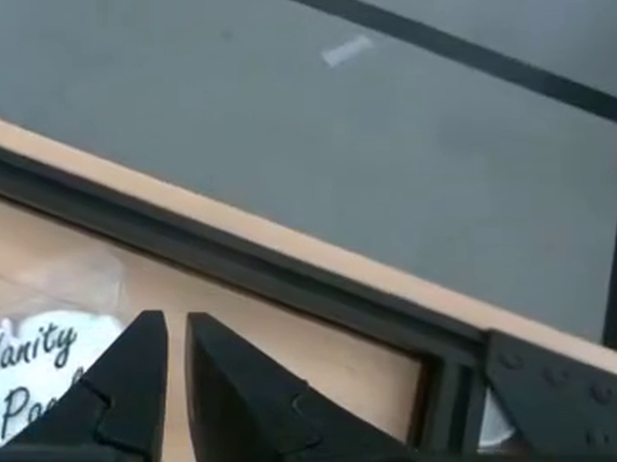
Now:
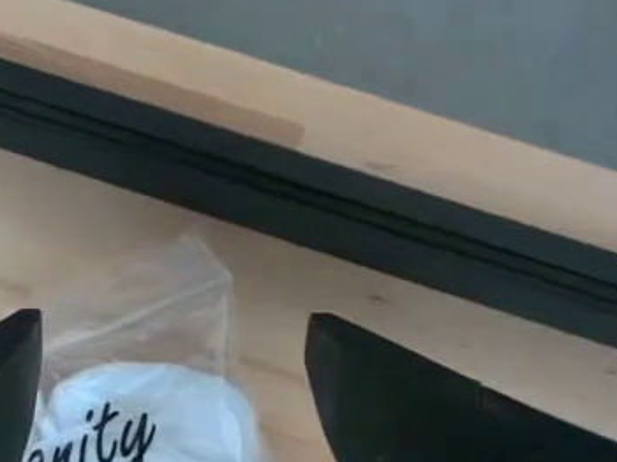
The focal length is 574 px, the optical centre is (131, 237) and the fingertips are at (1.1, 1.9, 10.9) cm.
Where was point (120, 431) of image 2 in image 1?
[57, 335]
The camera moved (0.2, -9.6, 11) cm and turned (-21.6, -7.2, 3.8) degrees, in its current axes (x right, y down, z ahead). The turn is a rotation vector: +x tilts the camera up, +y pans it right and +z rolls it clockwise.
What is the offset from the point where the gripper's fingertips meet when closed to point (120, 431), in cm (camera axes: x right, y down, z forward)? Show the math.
In image 1: (57, 335)
Lens distortion: small
With the camera's turn undone = (57, 335) rotated by (21.6, 7.2, -3.8) degrees = (129, 118)
Parallax in y = 118 - 431 = -313 px
Pixels from centre = 118 - 237 = -119 px
Depth = (focal length * move down - pixels from centre * move ahead) / parallax = (574 * (-9.6) - (-119) * 11) / (-313) = (-5510.4 - (-1309)) / (-313) = -4201.4 / (-313) = 13.4 cm
Right of the camera = (x - centre x) * depth / focal length = (120 - 131) * 13.4 / 574 = -0.3 cm
Down from the camera = (y - centre y) * depth / focal length = (431 - 237) * 13.4 / 574 = 4.5 cm
From the fingertips = (right, down, depth) - fingertips = (-0.3, 4.5, 13.4) - (1.1, 1.9, 10.9) = (-1.4, 2.6, 2.5) cm
Between the fingers? no
